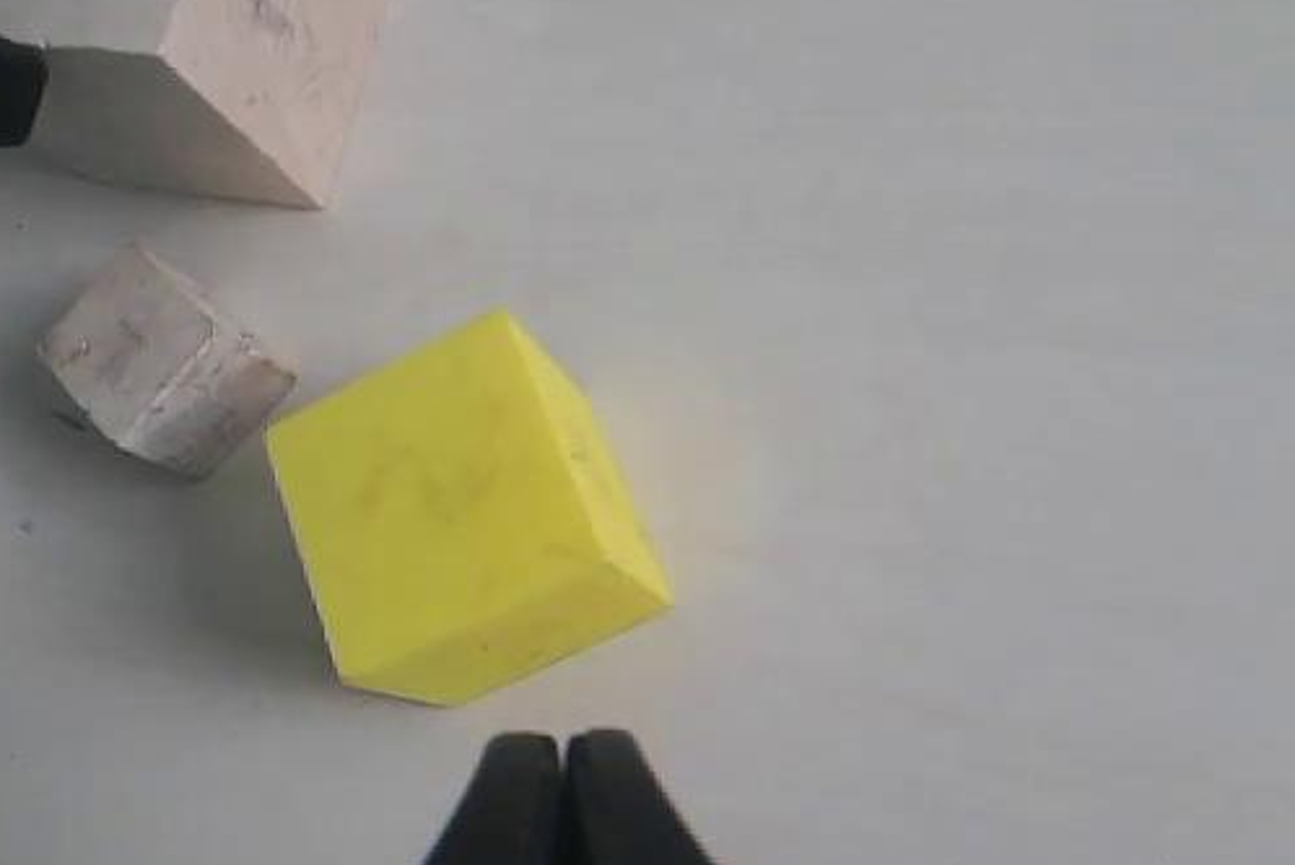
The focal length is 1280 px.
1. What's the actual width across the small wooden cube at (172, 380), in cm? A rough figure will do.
5
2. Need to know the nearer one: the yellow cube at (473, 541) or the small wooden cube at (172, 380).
yellow cube
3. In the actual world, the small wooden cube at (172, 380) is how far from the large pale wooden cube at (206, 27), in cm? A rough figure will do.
8
